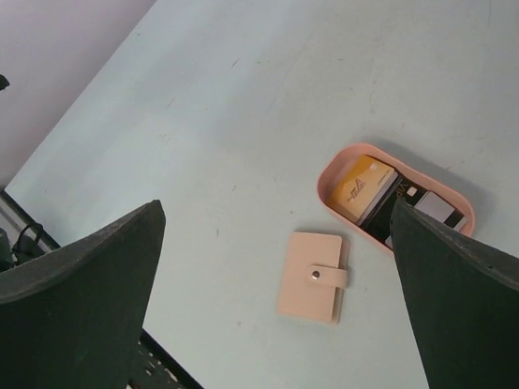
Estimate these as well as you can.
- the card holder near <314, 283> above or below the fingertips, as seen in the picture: below
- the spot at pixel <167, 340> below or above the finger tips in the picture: below
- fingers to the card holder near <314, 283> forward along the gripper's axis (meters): 0.115
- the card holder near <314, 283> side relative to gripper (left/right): right
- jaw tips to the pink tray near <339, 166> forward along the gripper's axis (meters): 0.256
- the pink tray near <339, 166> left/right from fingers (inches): right by 3.2
